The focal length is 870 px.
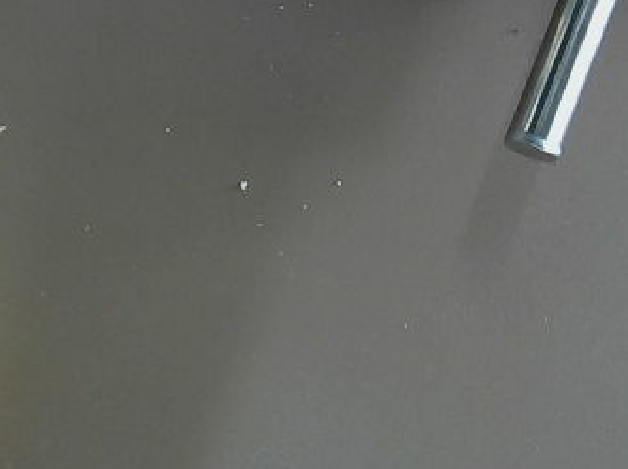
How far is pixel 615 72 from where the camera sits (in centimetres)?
33.0

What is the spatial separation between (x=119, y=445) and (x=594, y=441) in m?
0.186

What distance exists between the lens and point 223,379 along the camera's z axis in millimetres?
345

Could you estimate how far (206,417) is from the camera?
346 millimetres

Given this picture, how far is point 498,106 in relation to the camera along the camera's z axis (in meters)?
0.334

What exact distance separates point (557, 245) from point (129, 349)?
0.172 m

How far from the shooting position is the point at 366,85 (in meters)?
0.336

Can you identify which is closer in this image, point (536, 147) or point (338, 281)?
point (536, 147)

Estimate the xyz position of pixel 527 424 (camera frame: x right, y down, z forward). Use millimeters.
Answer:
(83, 74, 339)

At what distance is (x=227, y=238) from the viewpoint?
34.2 centimetres

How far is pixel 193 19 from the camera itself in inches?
13.36

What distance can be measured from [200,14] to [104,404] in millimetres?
158

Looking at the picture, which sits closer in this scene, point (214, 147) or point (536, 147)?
point (536, 147)

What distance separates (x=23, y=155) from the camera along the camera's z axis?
13.62 inches

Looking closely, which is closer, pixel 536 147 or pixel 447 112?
pixel 536 147

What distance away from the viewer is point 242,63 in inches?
13.34

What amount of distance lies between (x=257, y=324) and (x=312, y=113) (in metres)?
0.085

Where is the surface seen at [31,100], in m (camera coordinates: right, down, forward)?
(-0.111, -0.053, 0.345)

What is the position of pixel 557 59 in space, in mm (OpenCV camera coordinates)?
(79, -57, 280)

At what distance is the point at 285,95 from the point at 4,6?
0.116 metres
